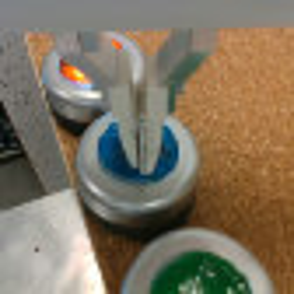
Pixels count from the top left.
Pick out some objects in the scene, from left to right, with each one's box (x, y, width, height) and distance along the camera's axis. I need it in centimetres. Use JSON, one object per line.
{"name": "metal plate", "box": [0, 189, 105, 105], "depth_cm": 62.0}
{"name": "metal plate", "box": [0, 32, 70, 160], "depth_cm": 114.3}
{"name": "orange button light", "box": [60, 38, 62, 46], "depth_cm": 22.2}
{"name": "blue button light", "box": [98, 122, 80, 64], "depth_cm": 18.4}
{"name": "green button light", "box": [150, 252, 102, 42], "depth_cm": 15.3}

